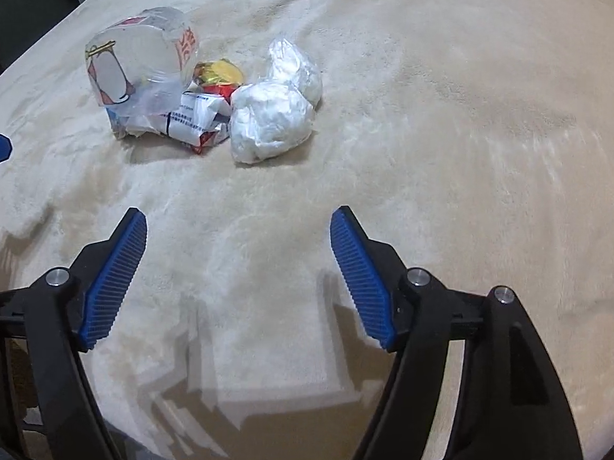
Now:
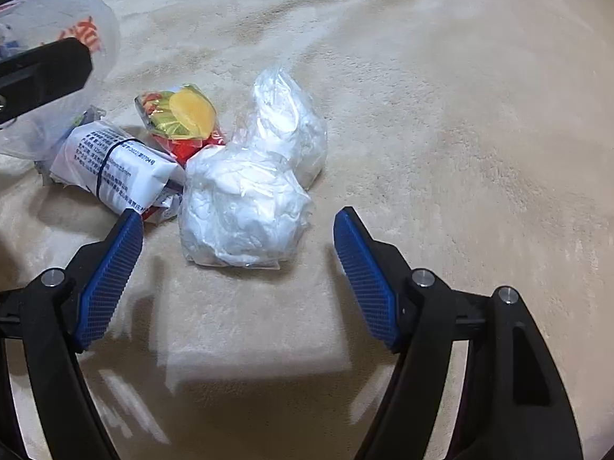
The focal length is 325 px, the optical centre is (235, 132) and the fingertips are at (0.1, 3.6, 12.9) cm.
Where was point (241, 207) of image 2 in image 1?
[269, 107]
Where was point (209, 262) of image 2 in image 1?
[251, 158]
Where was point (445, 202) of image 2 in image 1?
[410, 111]
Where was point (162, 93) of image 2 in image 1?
[205, 62]
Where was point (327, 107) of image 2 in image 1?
[322, 64]
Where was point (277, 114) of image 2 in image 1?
[286, 62]
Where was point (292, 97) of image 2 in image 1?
[294, 50]
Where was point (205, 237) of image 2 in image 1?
[248, 133]
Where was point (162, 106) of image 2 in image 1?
[207, 69]
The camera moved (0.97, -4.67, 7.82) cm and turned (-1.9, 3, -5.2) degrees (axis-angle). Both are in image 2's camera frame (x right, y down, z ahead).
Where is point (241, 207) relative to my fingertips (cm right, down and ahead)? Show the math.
Match in image 1: (269, 107)
Lens distortion: small
With the camera's turn undone = (269, 107) rotated by (1.9, -3, 5.2) degrees = (255, 99)
Shift in y = 99 - 207 = -108 px
Pixels from centre = 99 - 132 = -33 px
Depth = (focal length * move down - pixels from centre * move ahead) / shift = (325 * (-4.67) - (-33) * 7.82) / (-108) = (-1517.75 - (-258.06)) / (-108) = -1259.69 / (-108) = 11.7 cm
Right of the camera = (x - centre x) * depth / focal length = (241 - 235) * 11.7 / 325 = 0.2 cm
Down from the camera = (y - centre y) * depth / focal length = (207 - 132) * 11.7 / 325 = 2.7 cm
Offset = (right, down, depth) - fingertips = (0.2, 2.7, 11.7) - (0.1, 3.6, 12.9) = (0.1, -0.9, -1.2) cm
Between the fingers? maybe
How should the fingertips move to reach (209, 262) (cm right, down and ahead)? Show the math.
Match in image 1: (251, 158)
Lens distortion: too large to triangulate
Depth ~ 13.2 cm
Right of the camera ~ -1.1 cm
Down from the camera ~ 5.6 cm
Offset = (right, down, depth) - fingertips = (-1.1, 5.6, 13.2) - (0.1, 3.6, 12.9) = (-1.2, 2.0, 0.3) cm
Between the fingers? no
